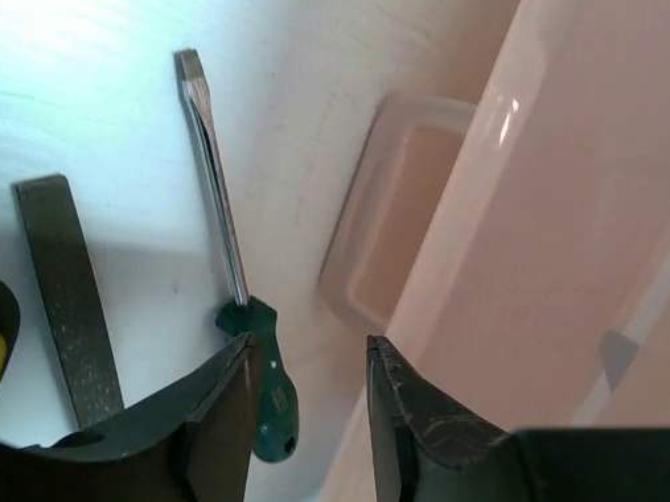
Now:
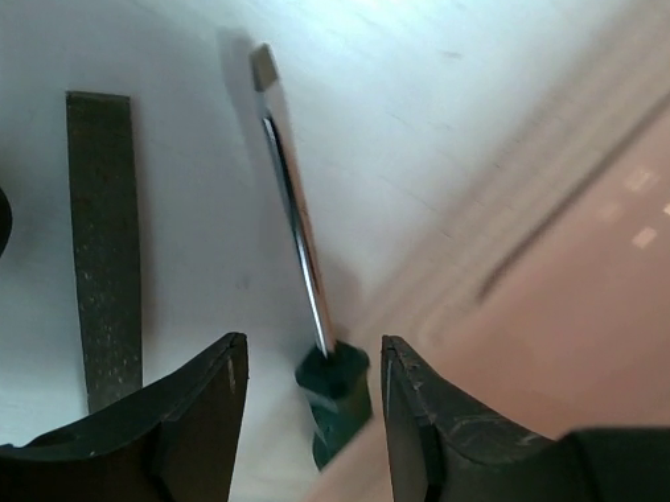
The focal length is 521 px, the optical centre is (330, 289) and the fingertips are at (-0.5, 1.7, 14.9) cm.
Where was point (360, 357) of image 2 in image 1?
[269, 310]
